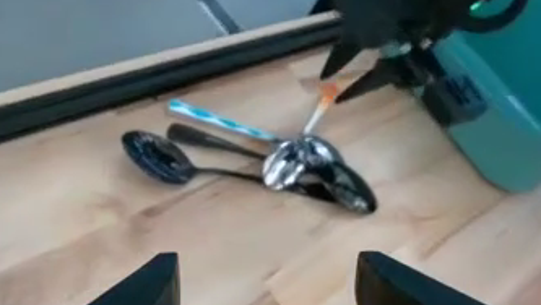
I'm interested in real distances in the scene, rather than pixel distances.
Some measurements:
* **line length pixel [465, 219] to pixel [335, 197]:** 15.1 centimetres
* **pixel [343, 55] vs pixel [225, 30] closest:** pixel [343, 55]
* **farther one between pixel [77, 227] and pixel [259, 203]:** pixel [259, 203]
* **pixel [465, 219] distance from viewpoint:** 54.1 centimetres
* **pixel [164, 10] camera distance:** 183.2 centimetres
